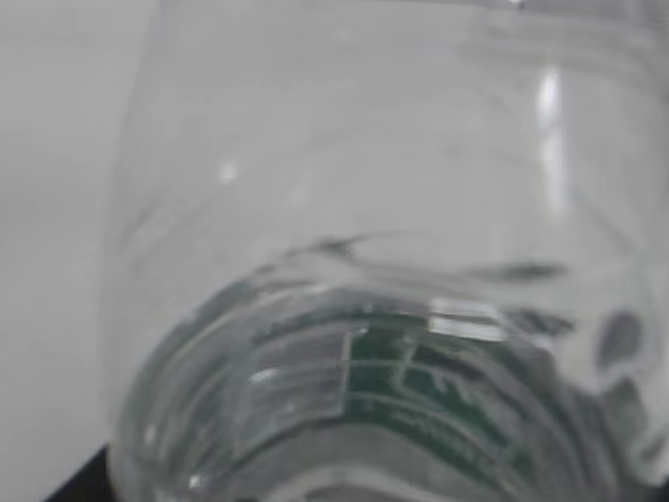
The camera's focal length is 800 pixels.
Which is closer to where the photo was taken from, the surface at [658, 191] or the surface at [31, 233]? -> The surface at [31, 233].
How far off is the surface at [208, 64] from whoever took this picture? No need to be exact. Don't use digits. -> Thirty-nine centimetres.
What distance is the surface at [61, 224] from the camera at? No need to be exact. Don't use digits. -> Thirty centimetres.
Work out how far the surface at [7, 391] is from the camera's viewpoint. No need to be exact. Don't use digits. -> Twenty-two centimetres.
